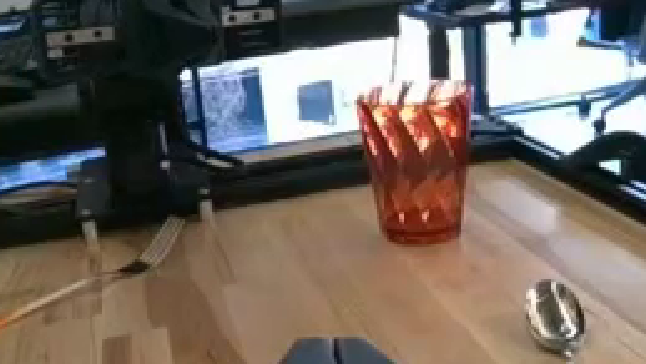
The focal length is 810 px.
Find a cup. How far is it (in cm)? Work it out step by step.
Position in the image: (410, 113)
Opposite edges: (371, 170), (467, 156)
Span in pixels = sqrt((467 - 371)**2 + (170 - 156)**2) = 97 px
Actual span ~ 7.4 cm
Depth = focal length * actual span / span in pixels = 810 * 7.4 / 97 = 61.8 cm
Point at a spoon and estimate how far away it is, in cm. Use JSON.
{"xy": [554, 312], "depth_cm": 48.0}
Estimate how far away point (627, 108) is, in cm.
349.8
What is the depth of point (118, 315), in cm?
57.4
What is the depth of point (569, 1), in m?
2.495
